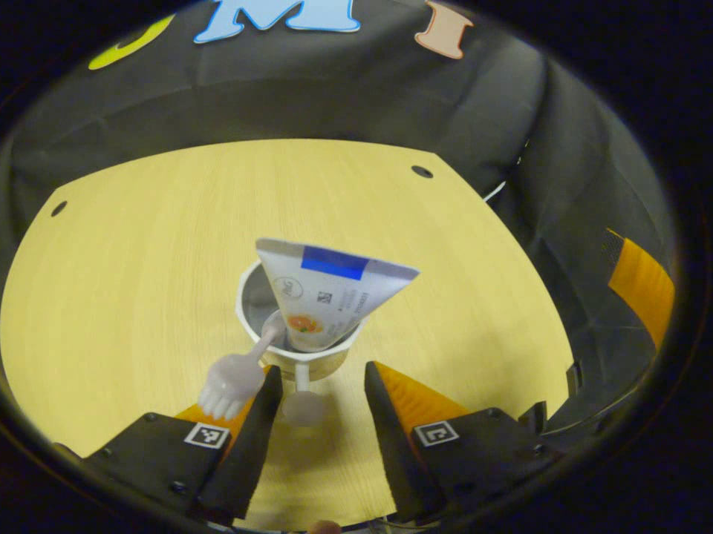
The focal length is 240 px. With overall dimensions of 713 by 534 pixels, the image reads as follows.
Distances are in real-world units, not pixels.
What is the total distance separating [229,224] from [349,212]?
0.637 feet

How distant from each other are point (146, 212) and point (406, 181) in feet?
1.748

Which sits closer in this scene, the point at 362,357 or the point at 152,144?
the point at 362,357

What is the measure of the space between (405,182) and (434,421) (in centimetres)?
52.4

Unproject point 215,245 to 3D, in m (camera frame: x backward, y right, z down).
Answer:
(-0.280, -0.189, -0.035)

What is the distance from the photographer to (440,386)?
0.248 meters

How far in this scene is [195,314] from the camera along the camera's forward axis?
0.718 feet

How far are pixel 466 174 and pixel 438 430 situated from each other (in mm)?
909

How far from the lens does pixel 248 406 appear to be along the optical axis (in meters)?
0.082

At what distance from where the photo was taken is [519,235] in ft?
2.082

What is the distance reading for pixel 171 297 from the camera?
8.60 inches

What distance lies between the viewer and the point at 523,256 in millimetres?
472

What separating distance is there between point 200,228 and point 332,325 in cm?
30.4

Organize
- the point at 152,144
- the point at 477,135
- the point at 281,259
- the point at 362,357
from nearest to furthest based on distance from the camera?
the point at 281,259
the point at 362,357
the point at 152,144
the point at 477,135

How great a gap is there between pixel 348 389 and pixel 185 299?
22.1 centimetres

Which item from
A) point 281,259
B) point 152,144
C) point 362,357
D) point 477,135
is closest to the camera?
point 281,259

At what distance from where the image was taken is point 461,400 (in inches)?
9.51

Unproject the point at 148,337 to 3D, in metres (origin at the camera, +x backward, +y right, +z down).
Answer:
(-0.181, -0.234, 0.091)

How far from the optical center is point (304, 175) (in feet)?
1.402

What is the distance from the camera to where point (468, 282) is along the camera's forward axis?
0.366 meters

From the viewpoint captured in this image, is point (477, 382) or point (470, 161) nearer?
point (477, 382)

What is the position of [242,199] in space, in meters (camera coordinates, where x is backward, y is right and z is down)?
(-0.346, -0.185, -0.131)

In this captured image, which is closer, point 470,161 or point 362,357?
point 362,357
